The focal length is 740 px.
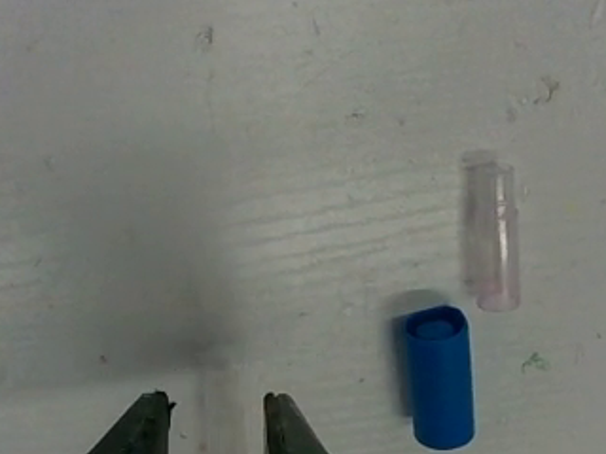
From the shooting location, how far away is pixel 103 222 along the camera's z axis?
0.15 meters

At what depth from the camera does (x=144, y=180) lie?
0.492 ft

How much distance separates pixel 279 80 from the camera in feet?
0.49

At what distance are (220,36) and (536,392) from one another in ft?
0.39

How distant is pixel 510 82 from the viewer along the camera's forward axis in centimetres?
16.2

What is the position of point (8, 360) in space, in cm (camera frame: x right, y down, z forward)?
(-6.4, 2.9, 15.5)

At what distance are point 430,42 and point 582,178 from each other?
1.96 inches

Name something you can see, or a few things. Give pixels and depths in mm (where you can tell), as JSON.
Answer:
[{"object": "pale see-through pen cap", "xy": [224, 451]}, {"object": "clear cap", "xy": [491, 233]}, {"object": "blue cap", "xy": [440, 377], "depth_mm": 167}]

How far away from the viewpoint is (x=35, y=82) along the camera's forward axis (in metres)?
0.14

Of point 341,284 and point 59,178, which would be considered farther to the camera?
point 341,284

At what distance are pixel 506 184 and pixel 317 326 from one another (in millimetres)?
53

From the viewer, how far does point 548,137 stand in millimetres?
168

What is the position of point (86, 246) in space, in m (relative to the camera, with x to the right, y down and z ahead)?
(-0.045, 0.004, 0.151)

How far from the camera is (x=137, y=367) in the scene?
16.3cm

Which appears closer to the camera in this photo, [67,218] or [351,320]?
[67,218]

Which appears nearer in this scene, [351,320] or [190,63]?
[190,63]

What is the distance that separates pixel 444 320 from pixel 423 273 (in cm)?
1.2

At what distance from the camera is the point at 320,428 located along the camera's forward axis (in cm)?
17.9
